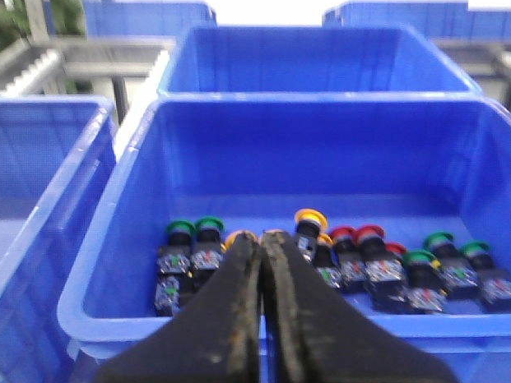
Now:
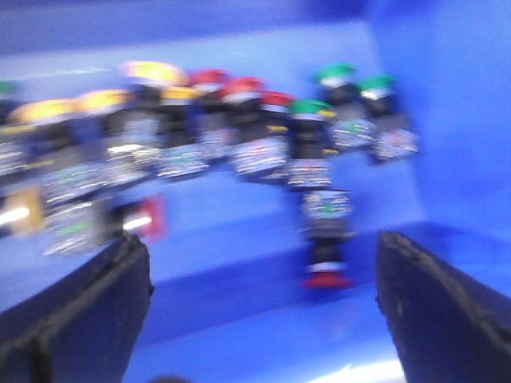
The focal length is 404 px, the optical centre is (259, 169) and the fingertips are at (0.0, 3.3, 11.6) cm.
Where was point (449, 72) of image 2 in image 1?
out of view
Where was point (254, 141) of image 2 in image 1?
[379, 261]
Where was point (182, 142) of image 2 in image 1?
[326, 266]
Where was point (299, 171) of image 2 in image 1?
[418, 295]
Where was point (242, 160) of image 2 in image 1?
[371, 274]
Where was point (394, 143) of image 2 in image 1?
[498, 288]
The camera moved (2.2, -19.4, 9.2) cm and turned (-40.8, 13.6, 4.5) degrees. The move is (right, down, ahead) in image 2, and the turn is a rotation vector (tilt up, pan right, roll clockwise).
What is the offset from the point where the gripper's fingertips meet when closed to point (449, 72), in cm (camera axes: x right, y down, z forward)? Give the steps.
In image 1: out of view, so can't triangulate
Estimated depth ≈ 30.9 cm
Right of the camera ≈ 14.3 cm
Down from the camera ≈ -7.3 cm
From the fingertips = (right, down, depth) − fingertips = (14.3, -7.3, 30.9) − (0.0, 3.3, 11.6) = (14.3, -10.6, 19.3) cm
Would closing now pinch that exact spot? no
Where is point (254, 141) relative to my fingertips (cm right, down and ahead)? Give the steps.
In image 1: (379, 261)
Lens distortion: small
With the camera's turn undone = (379, 261) rotated by (40.8, -13.6, -4.5) degrees = (278, -51)
Disparity in y = -51 − 141 = -192 px
Pixels from centre = -51 − 169 = -220 px
Depth = (focal length × move down − pixels from centre × move ahead) / disparity = (404 × (-19.4) − (-220) × 9.2) / (-192) = (-7837.6 − (-2024)) / (-192) = -5813.6 / (-192) = 30.3 cm
Right of the camera = (x − centre x) × depth / focal length = (254 − 259) × 30.3 / 404 = -0.4 cm
Down from the camera = (y − centre y) × depth / focal length = (141 − 169) × 30.3 / 404 = -2.1 cm
From the fingertips = (right, down, depth) − fingertips = (-0.4, -2.1, 30.3) − (0.0, 3.3, 11.6) = (-0.4, -5.4, 18.7) cm
Would closing now pinch that exact spot? no
